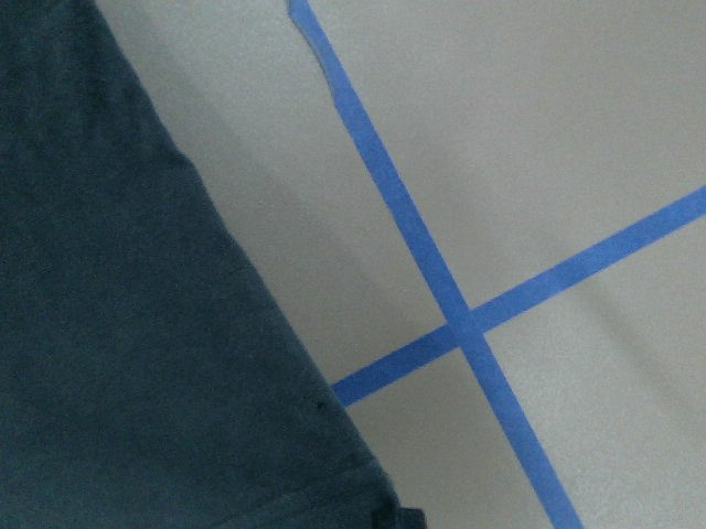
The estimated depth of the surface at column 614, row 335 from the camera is 7.8 inches.
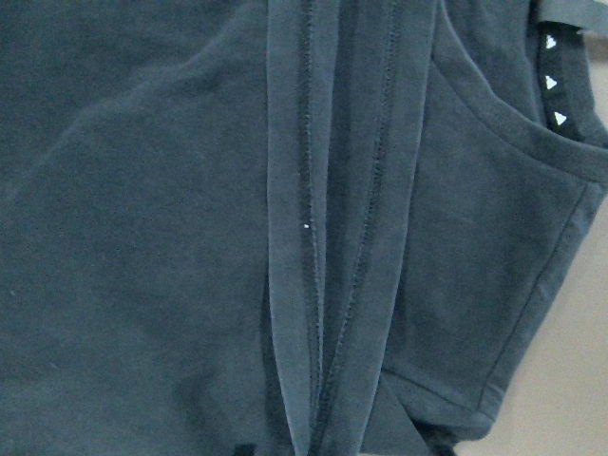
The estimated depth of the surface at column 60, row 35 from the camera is 8.1 inches.
